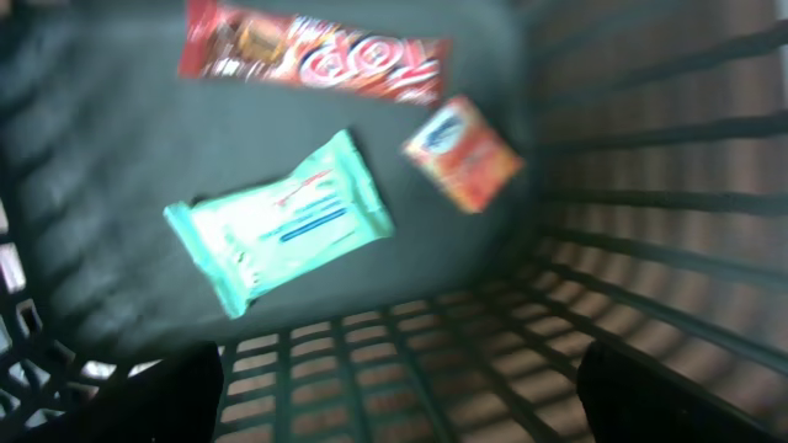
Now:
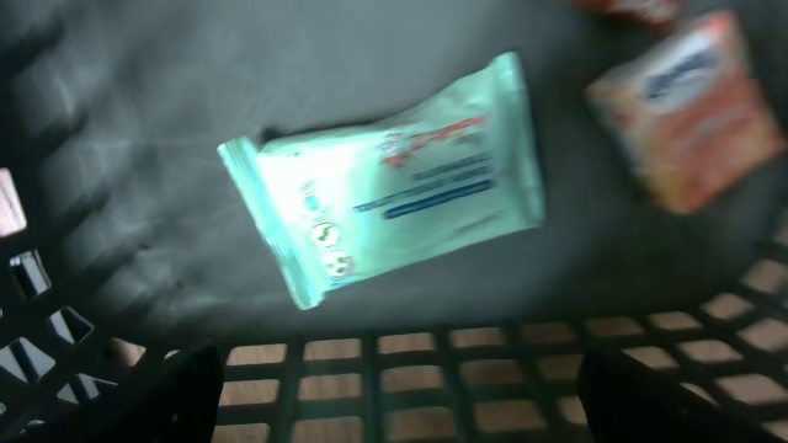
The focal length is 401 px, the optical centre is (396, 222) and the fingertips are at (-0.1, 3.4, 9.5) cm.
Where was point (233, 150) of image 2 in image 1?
[174, 210]
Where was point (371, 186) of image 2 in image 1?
[267, 221]
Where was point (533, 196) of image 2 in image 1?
[380, 215]
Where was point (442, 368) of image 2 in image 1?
[335, 340]
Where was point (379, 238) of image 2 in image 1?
[279, 255]
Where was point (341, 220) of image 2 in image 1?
[251, 247]
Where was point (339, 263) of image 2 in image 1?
[254, 277]
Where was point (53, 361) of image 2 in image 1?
[49, 375]
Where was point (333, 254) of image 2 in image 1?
[249, 270]
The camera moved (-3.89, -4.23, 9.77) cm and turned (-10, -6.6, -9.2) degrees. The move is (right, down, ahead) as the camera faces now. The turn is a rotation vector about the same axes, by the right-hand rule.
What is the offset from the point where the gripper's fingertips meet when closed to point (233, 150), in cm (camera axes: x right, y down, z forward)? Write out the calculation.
In image 1: (174, 210)
Lens distortion: small
Corrected for the turn = (174, 210) rotated by (10, 6.6, 9.2) degrees = (236, 111)
Parallax in y = 111 − 150 = -39 px
Pixels from centre = 111 − 222 = -111 px
Depth = (focal length × move down − pixels from centre × move ahead) / parallax = (401 × (-4.23) − (-111) × 9.77) / (-39) = (-1696.23 − (-1084.47)) / (-39) = -611.76 / (-39) = 15.7 cm
Right of the camera = (x − centre x) × depth / focal length = (233 − 396) × 15.7 / 401 = -6.4 cm
Down from the camera = (y − centre y) × depth / focal length = (150 − 222) × 15.7 / 401 = -2.8 cm
Offset = (right, down, depth) − fingertips = (-6.4, -2.8, 15.7) − (-0.1, 3.4, 9.5) = (-6.3, -6.2, 6.2) cm
Between the fingers? no
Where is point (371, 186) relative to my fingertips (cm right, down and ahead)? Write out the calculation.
In image 1: (267, 221)
Lens distortion: small
Corrected for the turn = (267, 221) rotated by (10, 6.6, 9.2) degrees = (322, 135)
Parallax in y = 135 − 186 = -51 px
Pixels from centre = 135 − 222 = -87 px
Depth = (focal length × move down − pixels from centre × move ahead) / parallax = (401 × (-4.23) − (-87) × 9.77) / (-51) = (-1696.23 − (-849.99)) / (-51) = -846.24 / (-51) = 16.6 cm
Right of the camera = (x − centre x) × depth / focal length = (371 − 396) × 16.6 / 401 = -1.0 cm
Down from the camera = (y − centre y) × depth / focal length = (186 − 222) × 16.6 / 401 = -1.5 cm
Offset = (right, down, depth) − fingertips = (-1.0, -1.5, 16.6) − (-0.1, 3.4, 9.5) = (-0.9, -4.9, 7.1) cm
Between the fingers? no
